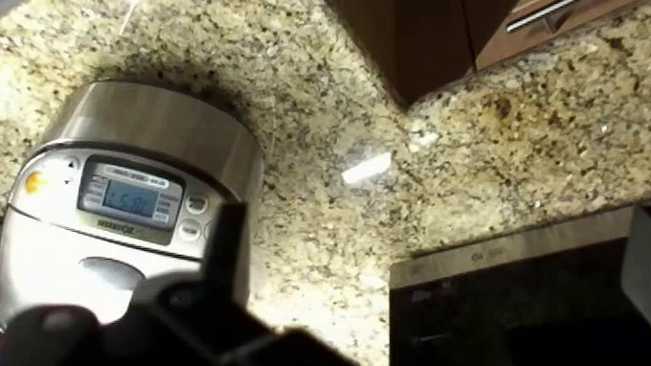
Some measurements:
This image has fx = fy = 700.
Which sits closer to the camera, point (521, 179) or the cooker at (153, 120), in this frame?
Answer: The cooker at (153, 120)
the depth at point (1, 64) in meters?
Answer: 0.704 m
What's the camera's distance to point (108, 290) in meters?
Answer: 0.615 m
Point (418, 125) vs point (102, 99): is the first one farther from the camera?
Answer: Yes
Relative to the camera, is point (212, 7) nearer than point (359, 148)?
Answer: Yes
